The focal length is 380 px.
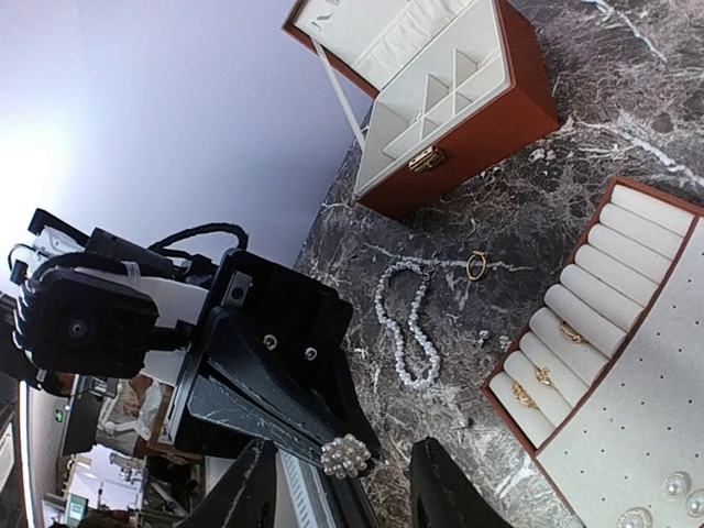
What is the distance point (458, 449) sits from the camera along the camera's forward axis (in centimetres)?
23.8

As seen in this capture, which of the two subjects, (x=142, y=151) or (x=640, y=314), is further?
(x=142, y=151)

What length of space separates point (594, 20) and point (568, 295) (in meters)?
0.261

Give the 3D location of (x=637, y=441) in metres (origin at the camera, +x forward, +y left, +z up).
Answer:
(0.118, -0.131, -0.078)

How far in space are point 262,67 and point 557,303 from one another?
2.282 feet

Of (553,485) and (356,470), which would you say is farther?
(553,485)

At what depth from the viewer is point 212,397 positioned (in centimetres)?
13.8

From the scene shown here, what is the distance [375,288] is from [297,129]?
0.446 m

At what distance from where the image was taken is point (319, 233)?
0.684 meters

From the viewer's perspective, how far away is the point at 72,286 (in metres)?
0.106

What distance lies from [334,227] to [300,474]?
1.273 ft

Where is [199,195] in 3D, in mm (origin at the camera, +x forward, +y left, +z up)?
(716, 287, 140)

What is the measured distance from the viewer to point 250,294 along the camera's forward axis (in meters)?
0.175

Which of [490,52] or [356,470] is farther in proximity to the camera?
[490,52]

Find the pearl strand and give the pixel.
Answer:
(405, 325)

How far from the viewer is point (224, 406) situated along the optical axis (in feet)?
0.439

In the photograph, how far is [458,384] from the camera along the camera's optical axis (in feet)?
0.871

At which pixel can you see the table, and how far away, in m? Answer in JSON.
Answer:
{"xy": [616, 110], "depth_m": 0.204}

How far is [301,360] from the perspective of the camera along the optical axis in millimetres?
165
